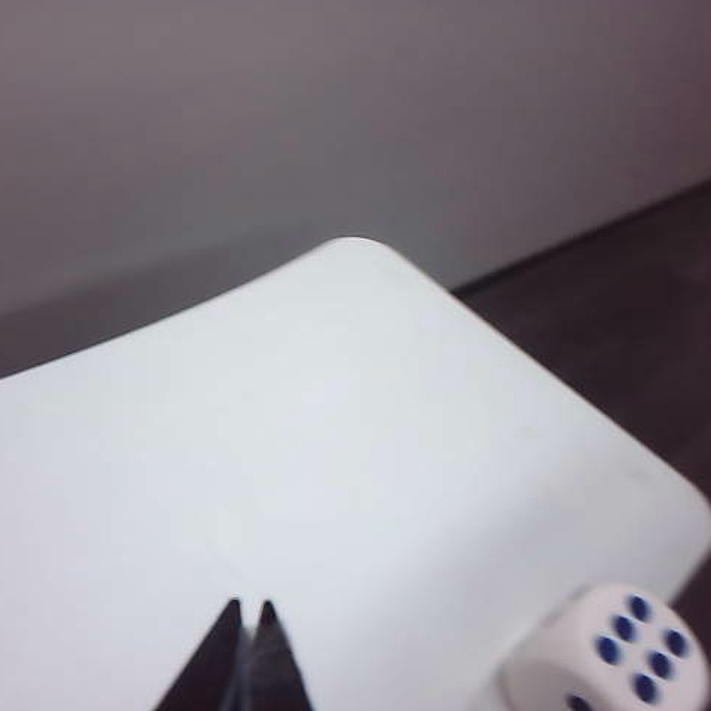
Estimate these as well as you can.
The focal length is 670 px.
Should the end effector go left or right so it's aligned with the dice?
Right, I think.
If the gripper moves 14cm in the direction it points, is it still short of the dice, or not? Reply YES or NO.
YES
